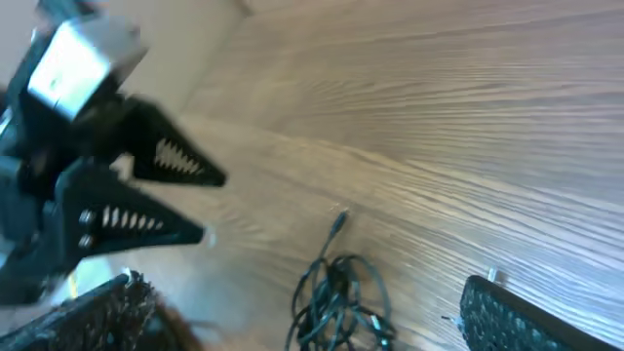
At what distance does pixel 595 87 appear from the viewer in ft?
0.995

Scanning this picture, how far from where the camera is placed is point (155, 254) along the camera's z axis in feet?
2.079

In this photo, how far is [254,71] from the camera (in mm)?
771

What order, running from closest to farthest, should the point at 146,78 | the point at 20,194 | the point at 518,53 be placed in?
the point at 20,194 → the point at 518,53 → the point at 146,78

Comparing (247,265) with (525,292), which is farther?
(247,265)

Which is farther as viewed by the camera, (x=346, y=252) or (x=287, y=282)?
(x=287, y=282)

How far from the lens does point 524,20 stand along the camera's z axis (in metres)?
0.387

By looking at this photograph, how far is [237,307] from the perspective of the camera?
1.436 ft

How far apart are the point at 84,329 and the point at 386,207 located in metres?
0.340

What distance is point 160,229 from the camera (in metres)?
0.190

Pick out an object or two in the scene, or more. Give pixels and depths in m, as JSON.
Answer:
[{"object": "coil", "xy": [336, 302], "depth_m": 0.352}]

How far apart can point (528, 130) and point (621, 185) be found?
90 mm

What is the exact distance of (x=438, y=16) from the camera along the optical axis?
0.483 m

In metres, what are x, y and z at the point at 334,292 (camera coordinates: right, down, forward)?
(0.029, 0.136, 0.359)

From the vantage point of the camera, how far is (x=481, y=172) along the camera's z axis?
0.329 m

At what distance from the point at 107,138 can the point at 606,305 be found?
0.365 m

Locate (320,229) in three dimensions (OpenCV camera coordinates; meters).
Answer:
(0.015, 0.074, 0.418)

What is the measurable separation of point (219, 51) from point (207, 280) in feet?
2.442
